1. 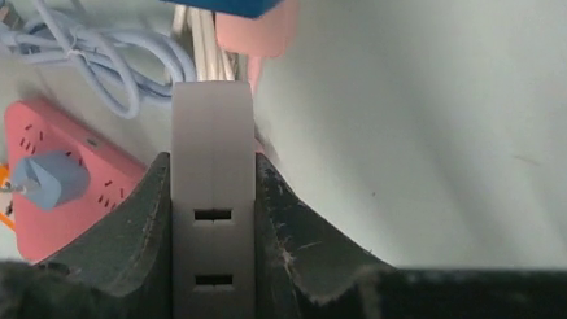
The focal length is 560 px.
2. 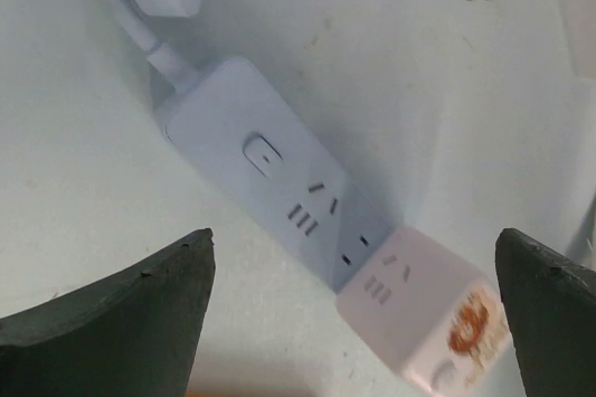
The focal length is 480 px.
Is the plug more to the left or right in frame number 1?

left

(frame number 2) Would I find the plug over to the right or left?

right

